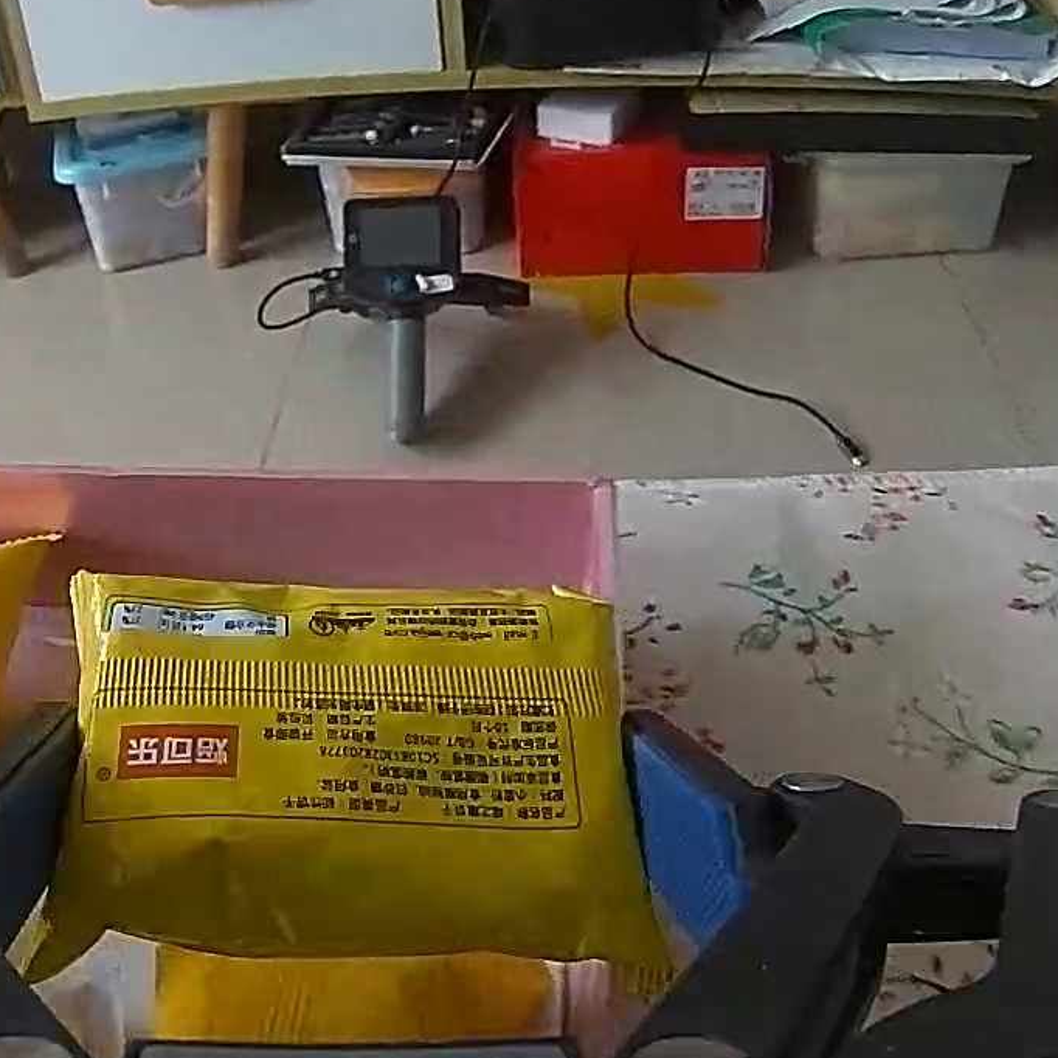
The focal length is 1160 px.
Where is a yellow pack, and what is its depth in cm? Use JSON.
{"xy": [315, 774], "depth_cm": 12.3}
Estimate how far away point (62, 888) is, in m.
0.116
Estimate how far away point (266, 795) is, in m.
0.121
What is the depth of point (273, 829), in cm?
11.9
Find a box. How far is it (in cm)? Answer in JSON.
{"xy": [633, 207], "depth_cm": 96.6}
